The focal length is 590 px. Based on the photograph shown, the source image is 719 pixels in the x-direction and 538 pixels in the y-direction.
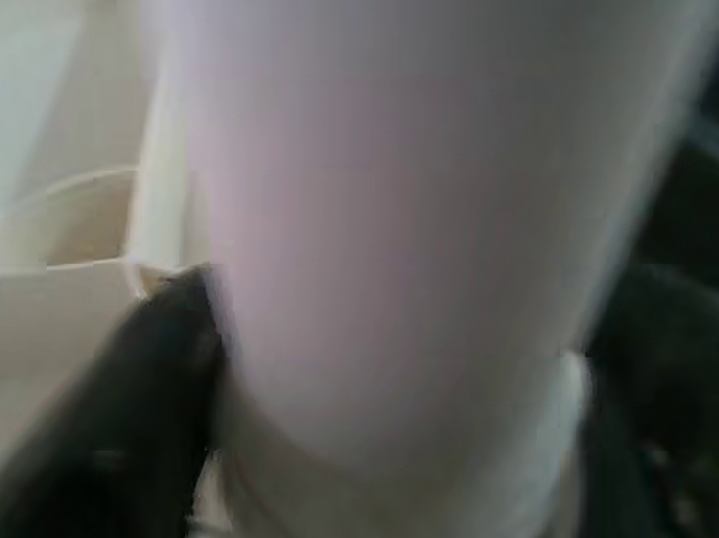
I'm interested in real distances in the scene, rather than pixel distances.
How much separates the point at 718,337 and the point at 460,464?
0.031m

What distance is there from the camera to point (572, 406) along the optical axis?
2.78 inches

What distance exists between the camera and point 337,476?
63 mm

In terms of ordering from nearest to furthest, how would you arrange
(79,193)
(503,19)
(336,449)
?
1. (503,19)
2. (336,449)
3. (79,193)

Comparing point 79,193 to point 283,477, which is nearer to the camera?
point 283,477

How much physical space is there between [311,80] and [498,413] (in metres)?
0.037

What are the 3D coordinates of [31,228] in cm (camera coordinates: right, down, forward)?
(-9.2, -1.2, 16.6)

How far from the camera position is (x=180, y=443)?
0.062 meters

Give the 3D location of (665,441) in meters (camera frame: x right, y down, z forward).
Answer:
(0.033, 0.018, 0.063)

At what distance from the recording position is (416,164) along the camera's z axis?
0.047 m

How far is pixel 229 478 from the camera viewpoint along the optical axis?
0.245 ft

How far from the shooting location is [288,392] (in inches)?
2.36

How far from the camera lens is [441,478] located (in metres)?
0.062

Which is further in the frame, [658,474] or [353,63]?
[658,474]

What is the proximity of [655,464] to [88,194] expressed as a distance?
0.541ft

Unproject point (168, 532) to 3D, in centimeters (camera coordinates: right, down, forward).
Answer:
(-1.9, 2.7, 6.2)

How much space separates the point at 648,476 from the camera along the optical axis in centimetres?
6.6

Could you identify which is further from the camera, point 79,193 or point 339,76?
point 79,193

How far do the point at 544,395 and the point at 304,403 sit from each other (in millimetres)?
26

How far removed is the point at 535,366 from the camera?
0.059m

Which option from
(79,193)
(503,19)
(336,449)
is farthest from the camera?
(79,193)

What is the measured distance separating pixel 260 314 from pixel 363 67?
0.026 metres
